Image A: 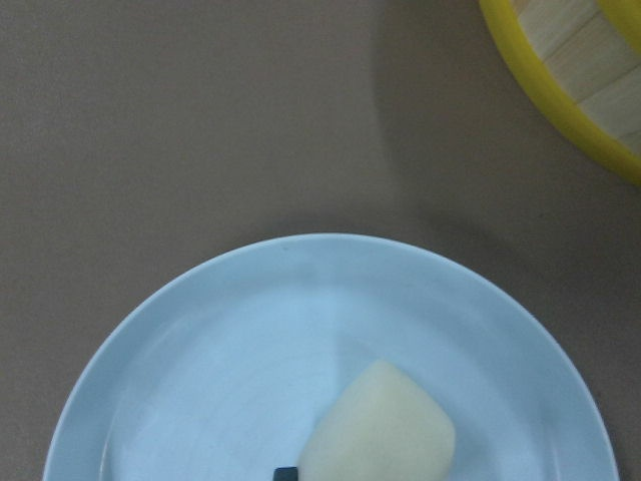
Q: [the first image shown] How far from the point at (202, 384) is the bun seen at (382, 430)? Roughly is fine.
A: About 6 cm
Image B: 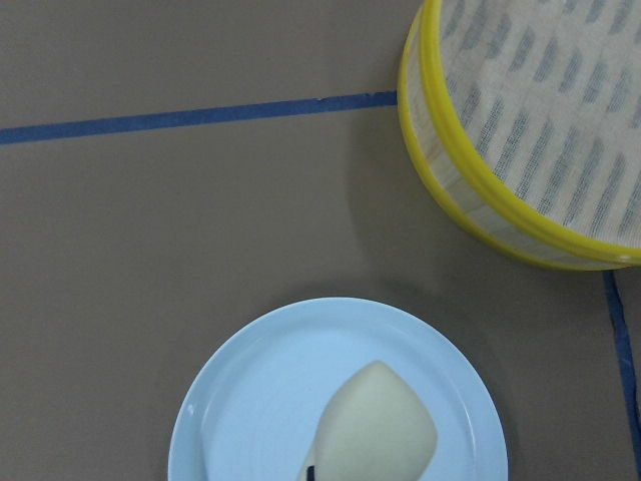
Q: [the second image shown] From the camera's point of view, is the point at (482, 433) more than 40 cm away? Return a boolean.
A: False
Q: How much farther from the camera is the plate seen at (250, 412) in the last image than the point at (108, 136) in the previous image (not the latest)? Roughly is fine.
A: 9 cm
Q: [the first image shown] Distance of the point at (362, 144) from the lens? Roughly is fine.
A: About 17 cm
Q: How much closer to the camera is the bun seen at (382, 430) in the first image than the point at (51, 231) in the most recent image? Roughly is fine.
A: 13 cm
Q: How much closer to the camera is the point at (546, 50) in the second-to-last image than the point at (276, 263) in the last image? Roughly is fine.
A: 13 cm
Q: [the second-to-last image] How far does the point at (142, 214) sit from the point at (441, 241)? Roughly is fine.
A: About 11 cm
